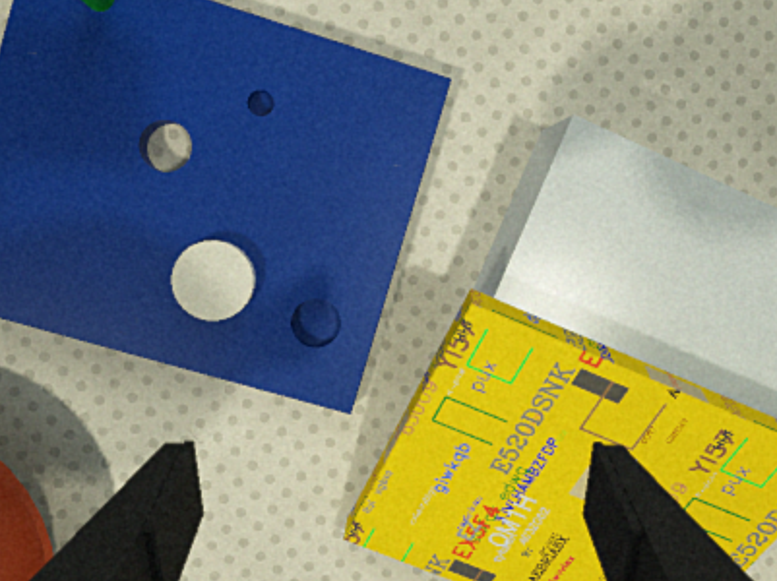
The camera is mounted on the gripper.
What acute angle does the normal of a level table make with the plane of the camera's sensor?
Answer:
84°
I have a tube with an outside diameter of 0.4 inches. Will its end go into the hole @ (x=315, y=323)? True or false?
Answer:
true
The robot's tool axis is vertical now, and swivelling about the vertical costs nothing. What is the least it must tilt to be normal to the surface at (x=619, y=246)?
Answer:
0°
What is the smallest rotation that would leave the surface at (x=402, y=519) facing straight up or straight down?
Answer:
23°
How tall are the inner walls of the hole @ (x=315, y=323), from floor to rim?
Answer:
0.2 inches
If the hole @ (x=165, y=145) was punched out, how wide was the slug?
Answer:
0.7 inches
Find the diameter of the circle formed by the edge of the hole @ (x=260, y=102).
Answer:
0.4 inches
